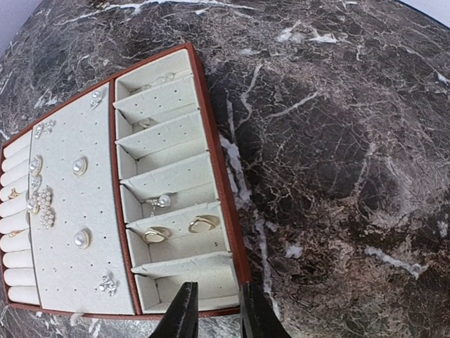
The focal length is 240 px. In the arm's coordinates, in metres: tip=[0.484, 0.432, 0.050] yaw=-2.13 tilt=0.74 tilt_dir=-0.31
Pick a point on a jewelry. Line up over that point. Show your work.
Jewelry: pixel (204, 223)
Spot straight below the gripper: (231, 280)
Offset right in the picture ≈ -0.011 m
Offset up in the picture ≈ 0.030 m
Picture right, in the arm's axes = (cos(yaw), sin(yaw)) = (cos(-2.13), sin(-2.13)) = (-0.531, -0.848)
Picture up, in the arm's axes = (-sin(yaw), cos(yaw)) = (0.848, -0.531)
Move = offset right · picture right + offset up · picture up = -0.011 · (-0.531, -0.848) + 0.030 · (0.848, -0.531) = (0.031, -0.007) m
Target = tip + move = (0.484, 0.432) + (0.031, -0.007) = (0.515, 0.425) m
Length of the move = √(0.031² + (-0.007)²) = 0.032 m
Already lined up (within 0.02 m)? 0.032 ≥ 0.02, so no
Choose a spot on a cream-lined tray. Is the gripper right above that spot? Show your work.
Cream-lined tray: pixel (124, 216)
Spot straight below the gripper: (231, 280)
Offset right in the picture ≈ -0.055 m
Offset up in the picture ≈ 0.034 m
Picture right, in the arm's axes = (cos(yaw), sin(yaw)) = (cos(-2.13), sin(-2.13)) = (-0.531, -0.848)
Picture up, in the arm's axes = (-sin(yaw), cos(yaw)) = (0.848, -0.531)
Move = offset right · picture right + offset up · picture up = -0.055 · (-0.531, -0.848) + 0.034 · (0.848, -0.531) = (0.058, 0.029) m
Target = tip + move = (0.484, 0.432) + (0.058, 0.029) = (0.542, 0.461) m
Length of the move = √(0.058² + 0.029²) = 0.065 m
Lined up (within 0.02 m)? 0.065 ≥ 0.02, so no
